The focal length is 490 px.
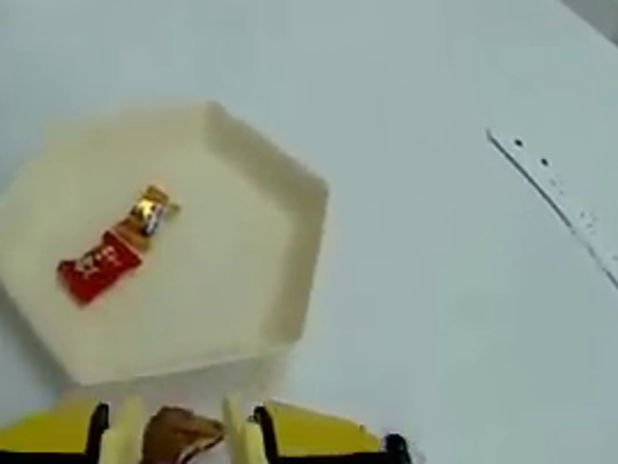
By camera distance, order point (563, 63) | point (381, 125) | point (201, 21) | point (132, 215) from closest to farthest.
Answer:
point (132, 215), point (381, 125), point (201, 21), point (563, 63)

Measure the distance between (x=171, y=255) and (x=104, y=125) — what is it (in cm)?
11.2

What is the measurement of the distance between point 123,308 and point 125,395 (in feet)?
0.176

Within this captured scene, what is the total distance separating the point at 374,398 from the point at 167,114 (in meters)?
0.243

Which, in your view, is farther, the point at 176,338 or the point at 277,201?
the point at 277,201

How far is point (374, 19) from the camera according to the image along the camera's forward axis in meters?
0.569

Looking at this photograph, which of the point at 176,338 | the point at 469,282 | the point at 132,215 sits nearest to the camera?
the point at 176,338

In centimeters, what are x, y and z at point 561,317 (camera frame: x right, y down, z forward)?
(20.7, 6.9, 35.2)

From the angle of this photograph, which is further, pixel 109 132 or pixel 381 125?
pixel 381 125

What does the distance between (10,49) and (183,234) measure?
0.954ft

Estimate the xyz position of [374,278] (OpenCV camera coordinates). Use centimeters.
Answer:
(4.6, 3.1, 33.3)

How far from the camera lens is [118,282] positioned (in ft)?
0.910

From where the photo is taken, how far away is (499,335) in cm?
32.8

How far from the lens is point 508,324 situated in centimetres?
33.6

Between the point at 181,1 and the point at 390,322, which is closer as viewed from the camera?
the point at 390,322

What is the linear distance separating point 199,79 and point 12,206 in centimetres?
21.8

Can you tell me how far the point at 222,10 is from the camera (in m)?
0.507

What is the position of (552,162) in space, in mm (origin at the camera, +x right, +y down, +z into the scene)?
(264, -66, 472)

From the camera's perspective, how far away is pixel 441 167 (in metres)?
0.420

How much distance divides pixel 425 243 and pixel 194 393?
0.200 m

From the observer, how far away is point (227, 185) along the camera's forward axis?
1.126 ft

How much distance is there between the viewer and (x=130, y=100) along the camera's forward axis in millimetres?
382

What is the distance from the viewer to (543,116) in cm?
52.6
